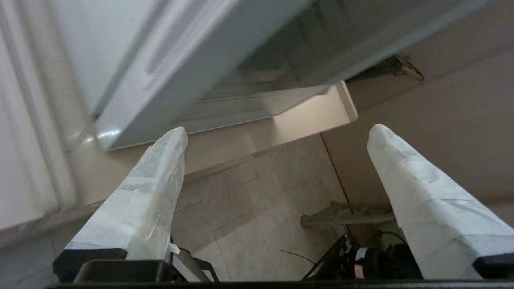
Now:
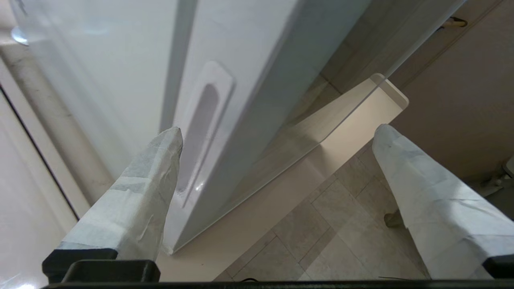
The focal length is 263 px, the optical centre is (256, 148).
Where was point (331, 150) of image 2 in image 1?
[281, 127]
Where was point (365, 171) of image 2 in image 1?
[300, 173]
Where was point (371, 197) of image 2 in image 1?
[296, 196]
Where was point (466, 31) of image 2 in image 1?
[421, 85]
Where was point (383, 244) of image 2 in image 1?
[291, 239]
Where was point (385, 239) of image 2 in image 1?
[295, 236]
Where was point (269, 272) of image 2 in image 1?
[183, 231]
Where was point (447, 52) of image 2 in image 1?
[401, 96]
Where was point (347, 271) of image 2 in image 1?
[253, 251]
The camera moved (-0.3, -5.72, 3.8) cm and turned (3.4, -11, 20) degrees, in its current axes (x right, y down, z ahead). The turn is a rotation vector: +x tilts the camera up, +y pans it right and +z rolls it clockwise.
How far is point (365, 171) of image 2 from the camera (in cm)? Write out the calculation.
Same point in image 1: (300, 173)
Lens distortion: small
With the camera's turn undone = (300, 173) rotated by (-3.4, 11, -20) degrees = (363, 164)
Disparity in y = 164 - 171 = -7 px, too small to triangulate
Depth by eye: about 201.1 cm
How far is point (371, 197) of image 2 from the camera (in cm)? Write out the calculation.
Same point in image 1: (296, 196)
Lens distortion: small
With the camera's turn undone = (296, 196) rotated by (-3.4, 11, -20) degrees = (368, 188)
Disparity in y = 188 - 197 = -9 px, too small to triangulate
Depth by eye: about 191.3 cm
